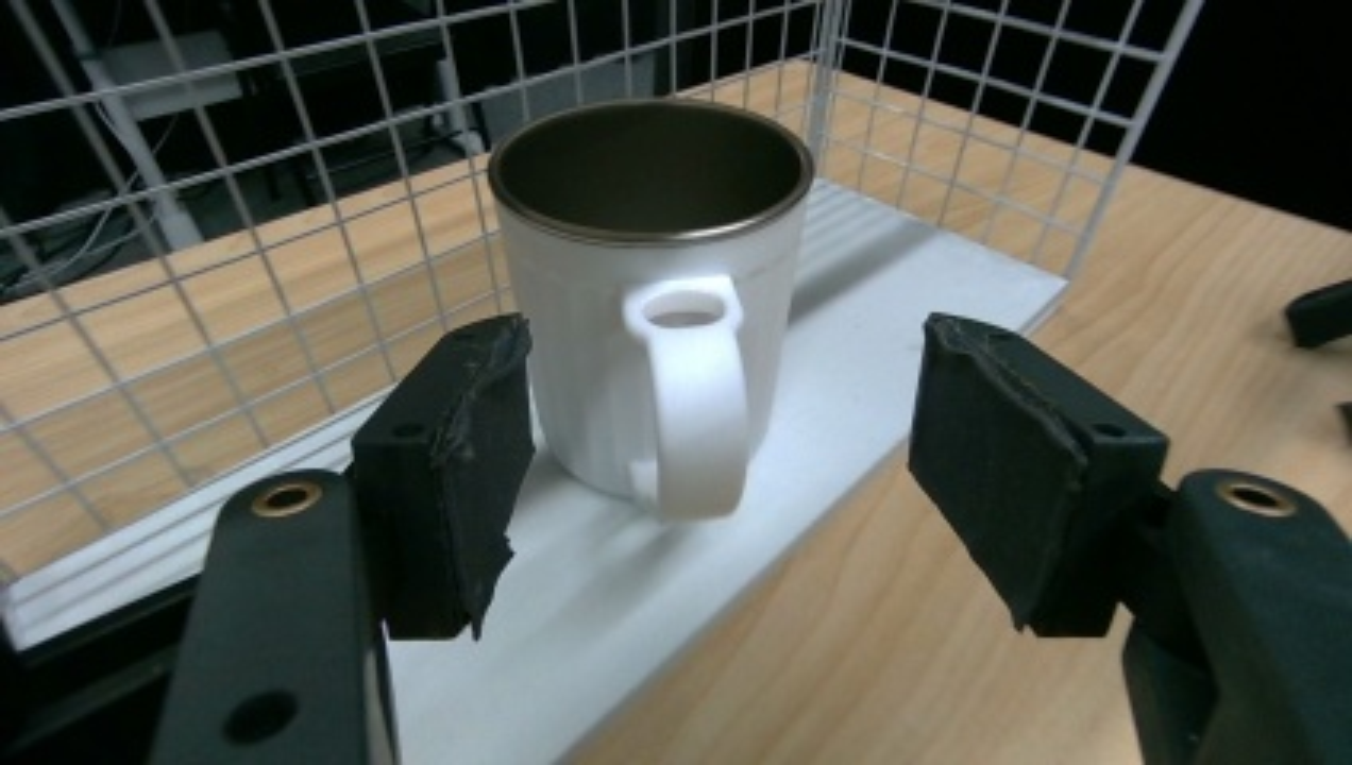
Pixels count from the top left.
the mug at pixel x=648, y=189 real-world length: 12.3 centimetres
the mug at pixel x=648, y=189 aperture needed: 7.4 centimetres
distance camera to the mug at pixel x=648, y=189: 23.1 centimetres
